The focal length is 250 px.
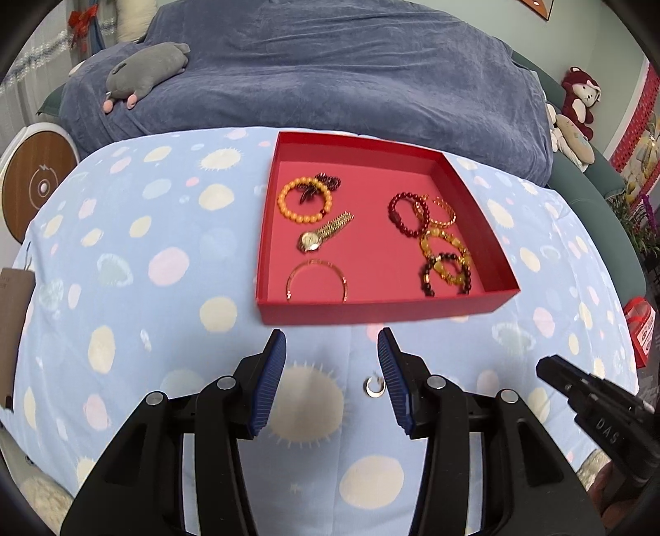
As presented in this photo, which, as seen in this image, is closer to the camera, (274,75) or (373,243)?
(373,243)

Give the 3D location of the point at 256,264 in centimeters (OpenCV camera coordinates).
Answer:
(-7.0, -0.4, 23.6)

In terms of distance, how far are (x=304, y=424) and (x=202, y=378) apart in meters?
0.087

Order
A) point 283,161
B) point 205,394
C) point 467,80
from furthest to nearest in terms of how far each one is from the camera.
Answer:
point 467,80
point 283,161
point 205,394

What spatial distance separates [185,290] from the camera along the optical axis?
0.209 m

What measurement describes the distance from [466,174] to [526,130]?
989 millimetres

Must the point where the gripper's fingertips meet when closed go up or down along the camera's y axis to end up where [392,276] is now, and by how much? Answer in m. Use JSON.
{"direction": "up", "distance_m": 0.027}

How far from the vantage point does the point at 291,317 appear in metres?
0.188

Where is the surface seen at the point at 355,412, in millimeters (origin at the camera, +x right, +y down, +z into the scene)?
(19, 111, 173)

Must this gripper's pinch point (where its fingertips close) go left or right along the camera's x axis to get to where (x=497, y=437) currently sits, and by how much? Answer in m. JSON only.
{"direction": "right", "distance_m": 0.051}

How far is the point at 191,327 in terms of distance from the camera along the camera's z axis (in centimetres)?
19.1

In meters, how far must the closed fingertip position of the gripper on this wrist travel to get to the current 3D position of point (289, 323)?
0.075

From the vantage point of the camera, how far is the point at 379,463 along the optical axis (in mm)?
150

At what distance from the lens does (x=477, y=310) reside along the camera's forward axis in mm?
223

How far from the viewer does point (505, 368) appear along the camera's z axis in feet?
0.664

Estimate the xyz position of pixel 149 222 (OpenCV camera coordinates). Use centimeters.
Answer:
(-21.8, -5.5, 24.7)

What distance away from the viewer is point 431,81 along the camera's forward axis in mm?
855

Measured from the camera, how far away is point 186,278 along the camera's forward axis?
0.707 feet

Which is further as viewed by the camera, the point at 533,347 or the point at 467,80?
the point at 467,80

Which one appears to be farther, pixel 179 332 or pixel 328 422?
pixel 179 332

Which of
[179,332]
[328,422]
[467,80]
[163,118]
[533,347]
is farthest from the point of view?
[467,80]

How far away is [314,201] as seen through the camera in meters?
0.293

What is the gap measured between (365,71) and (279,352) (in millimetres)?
1143

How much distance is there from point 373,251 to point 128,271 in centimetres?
26.6

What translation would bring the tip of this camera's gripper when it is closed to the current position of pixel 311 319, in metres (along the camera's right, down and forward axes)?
(-0.015, 0.005, 0.062)

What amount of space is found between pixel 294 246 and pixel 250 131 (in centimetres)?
27.7

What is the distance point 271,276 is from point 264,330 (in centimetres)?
5.2
